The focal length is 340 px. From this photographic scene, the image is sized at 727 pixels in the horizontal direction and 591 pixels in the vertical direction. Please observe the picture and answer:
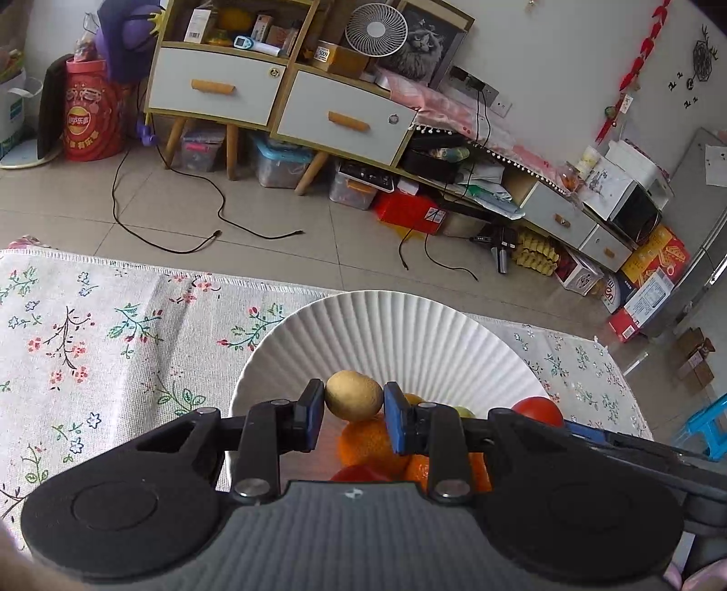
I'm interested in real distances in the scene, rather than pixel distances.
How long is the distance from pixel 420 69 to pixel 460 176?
1.349ft

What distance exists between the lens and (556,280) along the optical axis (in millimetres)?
1445

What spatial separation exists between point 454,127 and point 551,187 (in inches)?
18.70

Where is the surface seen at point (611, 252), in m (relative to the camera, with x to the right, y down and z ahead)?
(1.310, -0.301, 1.334)

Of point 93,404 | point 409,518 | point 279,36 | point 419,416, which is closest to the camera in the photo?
point 409,518

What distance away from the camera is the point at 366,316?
20.5cm

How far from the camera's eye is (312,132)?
840 mm

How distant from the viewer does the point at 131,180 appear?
76.2 cm

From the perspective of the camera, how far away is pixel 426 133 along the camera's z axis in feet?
2.897

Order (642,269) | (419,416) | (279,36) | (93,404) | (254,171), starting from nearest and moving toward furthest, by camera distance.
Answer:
1. (419,416)
2. (93,404)
3. (279,36)
4. (254,171)
5. (642,269)

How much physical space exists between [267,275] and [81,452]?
2.081 feet

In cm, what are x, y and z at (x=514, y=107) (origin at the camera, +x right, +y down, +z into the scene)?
(64.7, -81.7, 106.7)

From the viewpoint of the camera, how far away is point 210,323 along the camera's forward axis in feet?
0.663

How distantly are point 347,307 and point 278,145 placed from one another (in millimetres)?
896

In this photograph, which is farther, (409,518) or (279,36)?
(279,36)

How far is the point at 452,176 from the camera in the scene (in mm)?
987

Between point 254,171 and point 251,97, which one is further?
point 254,171

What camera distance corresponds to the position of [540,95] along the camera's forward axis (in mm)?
1018

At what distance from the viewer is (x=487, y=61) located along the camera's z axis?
922 mm

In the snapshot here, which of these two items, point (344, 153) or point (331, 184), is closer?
point (344, 153)

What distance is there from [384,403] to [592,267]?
174.7 centimetres

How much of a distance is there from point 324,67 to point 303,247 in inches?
19.35

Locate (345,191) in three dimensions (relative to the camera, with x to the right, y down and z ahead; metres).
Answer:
(-0.027, -0.381, 1.033)
